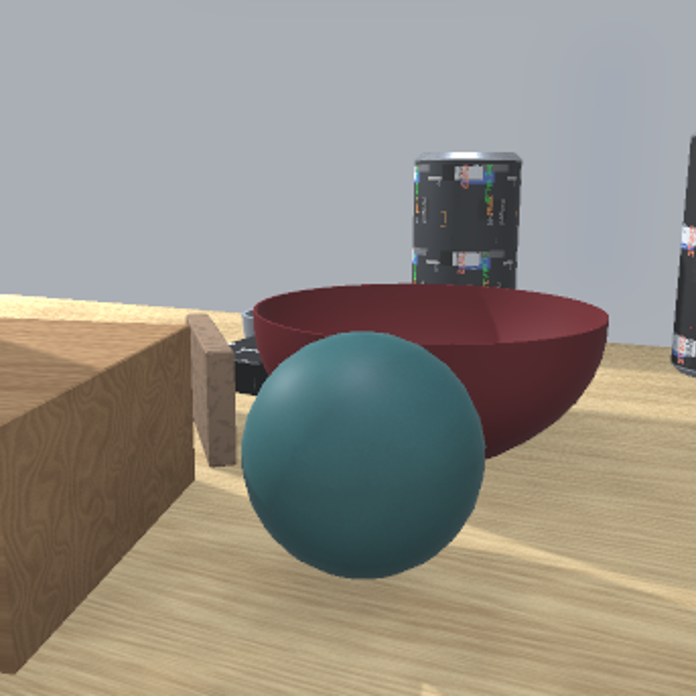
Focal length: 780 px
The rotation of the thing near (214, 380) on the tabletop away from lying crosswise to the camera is 73 degrees.
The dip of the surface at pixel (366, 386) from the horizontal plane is 40 degrees.
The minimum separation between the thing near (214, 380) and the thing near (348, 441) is 5.5 cm.
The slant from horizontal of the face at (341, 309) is 81 degrees.
